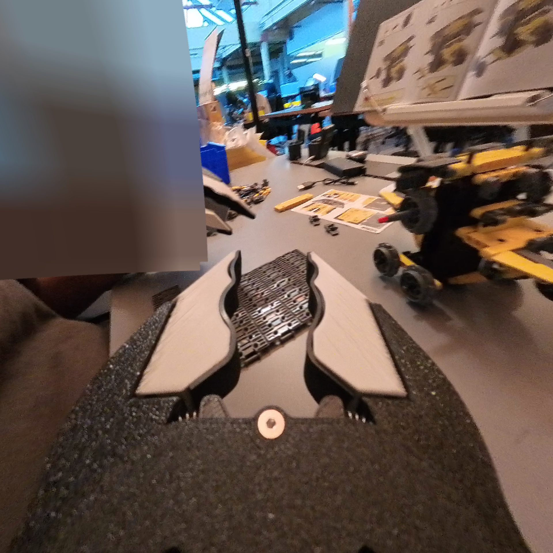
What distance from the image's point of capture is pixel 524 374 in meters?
0.168

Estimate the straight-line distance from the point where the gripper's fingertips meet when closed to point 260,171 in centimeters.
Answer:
72.8

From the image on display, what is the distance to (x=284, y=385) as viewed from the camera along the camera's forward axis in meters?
0.190

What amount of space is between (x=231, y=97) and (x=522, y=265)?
534.8 cm

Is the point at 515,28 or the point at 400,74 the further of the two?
the point at 400,74

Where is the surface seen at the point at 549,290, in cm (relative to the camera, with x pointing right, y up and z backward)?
(18.3, -0.9, -15.5)

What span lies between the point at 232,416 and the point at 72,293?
320mm

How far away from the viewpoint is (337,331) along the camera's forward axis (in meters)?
0.080

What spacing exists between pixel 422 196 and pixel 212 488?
22.5 centimetres

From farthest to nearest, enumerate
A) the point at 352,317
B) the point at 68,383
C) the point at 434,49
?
the point at 434,49, the point at 68,383, the point at 352,317

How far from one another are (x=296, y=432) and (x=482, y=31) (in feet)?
1.523

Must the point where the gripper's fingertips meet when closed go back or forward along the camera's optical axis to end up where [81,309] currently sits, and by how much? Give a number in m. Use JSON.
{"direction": "forward", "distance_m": 0.204}

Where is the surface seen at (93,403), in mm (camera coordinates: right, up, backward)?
(-47, -32, -59)

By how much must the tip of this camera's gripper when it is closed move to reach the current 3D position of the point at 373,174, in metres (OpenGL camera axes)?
(0.240, 0.238, -0.420)

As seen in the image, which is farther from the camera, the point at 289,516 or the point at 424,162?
the point at 424,162

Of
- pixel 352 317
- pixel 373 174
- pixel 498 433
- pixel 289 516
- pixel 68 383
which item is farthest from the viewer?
pixel 373 174

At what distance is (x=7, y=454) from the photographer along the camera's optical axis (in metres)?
0.152

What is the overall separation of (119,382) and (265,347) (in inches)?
6.27

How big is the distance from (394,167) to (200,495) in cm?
70.3

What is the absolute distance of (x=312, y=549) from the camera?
0.120ft

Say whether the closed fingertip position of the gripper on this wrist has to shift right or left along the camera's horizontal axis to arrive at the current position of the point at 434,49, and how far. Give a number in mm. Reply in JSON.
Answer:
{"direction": "right", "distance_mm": 217}

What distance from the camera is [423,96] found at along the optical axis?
33.4 cm

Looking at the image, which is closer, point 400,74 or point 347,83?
point 400,74

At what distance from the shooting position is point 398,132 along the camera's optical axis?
3.824 m

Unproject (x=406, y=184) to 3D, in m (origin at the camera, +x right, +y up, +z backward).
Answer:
(0.118, 0.084, -0.211)

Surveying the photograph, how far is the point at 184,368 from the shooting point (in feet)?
0.224

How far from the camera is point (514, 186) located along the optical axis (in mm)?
184
